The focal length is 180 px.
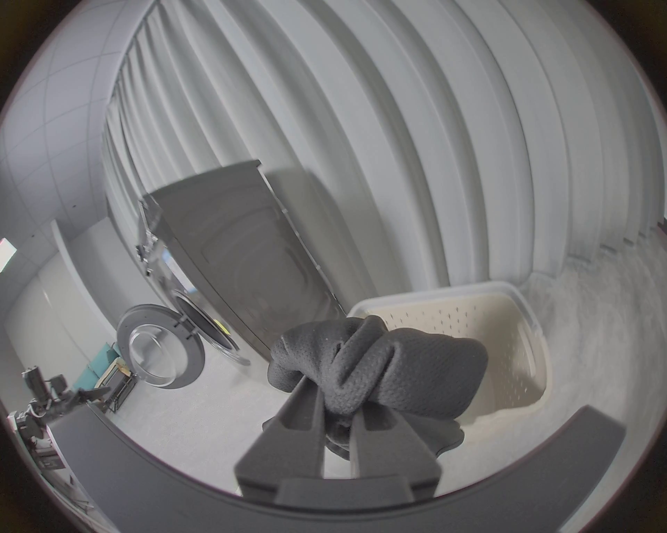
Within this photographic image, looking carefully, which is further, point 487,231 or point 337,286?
point 337,286

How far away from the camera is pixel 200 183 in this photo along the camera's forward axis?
368 mm

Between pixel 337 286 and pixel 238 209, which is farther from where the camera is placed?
pixel 337 286

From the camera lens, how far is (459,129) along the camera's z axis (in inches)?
15.38

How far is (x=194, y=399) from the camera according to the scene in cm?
84.5

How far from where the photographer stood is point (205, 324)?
66.0 cm

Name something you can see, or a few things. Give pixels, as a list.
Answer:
- garment (379, 365)

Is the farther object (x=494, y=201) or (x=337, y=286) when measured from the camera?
(x=337, y=286)

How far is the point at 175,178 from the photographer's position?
31.76 inches

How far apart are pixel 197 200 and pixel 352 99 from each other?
21.16 inches

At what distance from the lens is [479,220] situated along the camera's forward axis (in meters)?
0.510

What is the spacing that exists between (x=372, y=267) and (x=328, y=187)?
0.360 metres

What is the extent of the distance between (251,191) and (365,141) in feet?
1.333

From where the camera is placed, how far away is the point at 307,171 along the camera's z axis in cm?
65.7

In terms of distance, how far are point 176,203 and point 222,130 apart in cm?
58.1

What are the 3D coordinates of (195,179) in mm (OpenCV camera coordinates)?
(-346, -215, 353)

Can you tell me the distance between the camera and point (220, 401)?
2.535ft

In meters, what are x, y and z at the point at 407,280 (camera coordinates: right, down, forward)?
(0.342, 0.070, 0.800)
